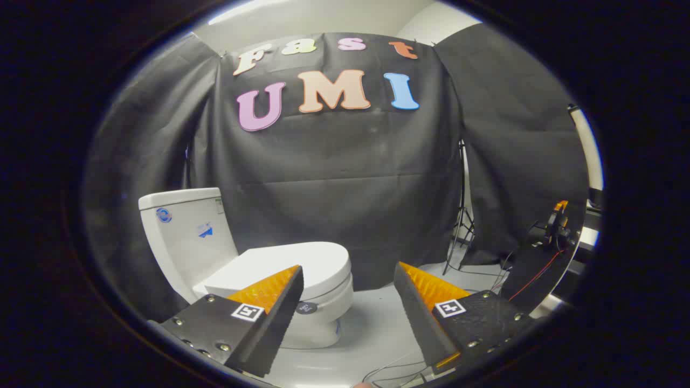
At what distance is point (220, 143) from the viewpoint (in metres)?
0.763

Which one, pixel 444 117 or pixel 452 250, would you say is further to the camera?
pixel 452 250

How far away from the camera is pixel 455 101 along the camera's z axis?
751mm

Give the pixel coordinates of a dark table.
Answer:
(539, 264)

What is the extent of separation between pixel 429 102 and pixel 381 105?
0.911 feet

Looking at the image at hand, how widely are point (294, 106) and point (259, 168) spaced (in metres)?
0.410

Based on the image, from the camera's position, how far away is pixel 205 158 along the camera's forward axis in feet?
2.304

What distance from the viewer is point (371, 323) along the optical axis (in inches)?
22.81

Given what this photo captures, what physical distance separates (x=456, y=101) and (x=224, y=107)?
1.422 meters

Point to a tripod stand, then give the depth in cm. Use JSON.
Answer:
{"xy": [461, 222], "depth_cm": 93.2}

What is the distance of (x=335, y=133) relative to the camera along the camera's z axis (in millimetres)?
797

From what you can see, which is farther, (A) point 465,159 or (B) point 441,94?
(A) point 465,159

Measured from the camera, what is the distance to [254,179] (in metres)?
0.799

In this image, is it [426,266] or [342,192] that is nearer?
[342,192]

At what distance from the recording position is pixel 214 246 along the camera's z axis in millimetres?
473

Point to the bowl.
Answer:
(323, 318)

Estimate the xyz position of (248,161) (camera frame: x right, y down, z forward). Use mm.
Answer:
(-528, -233, 789)

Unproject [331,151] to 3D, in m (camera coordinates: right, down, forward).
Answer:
(-0.090, -0.269, 0.807)

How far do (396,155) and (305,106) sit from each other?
540 mm

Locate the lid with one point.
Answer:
(290, 261)

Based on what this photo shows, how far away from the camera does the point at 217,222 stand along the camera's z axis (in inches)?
20.98
